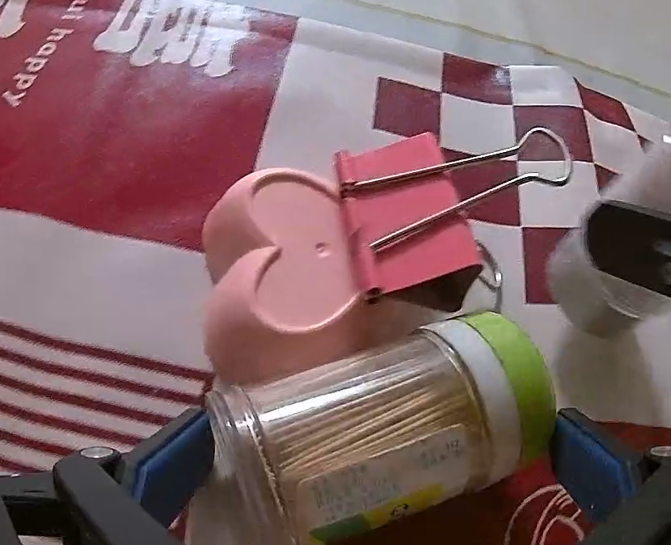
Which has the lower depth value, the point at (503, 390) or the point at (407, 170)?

the point at (503, 390)

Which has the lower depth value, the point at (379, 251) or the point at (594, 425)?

the point at (594, 425)

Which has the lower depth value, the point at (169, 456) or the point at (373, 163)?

the point at (169, 456)

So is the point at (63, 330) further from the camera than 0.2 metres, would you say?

no

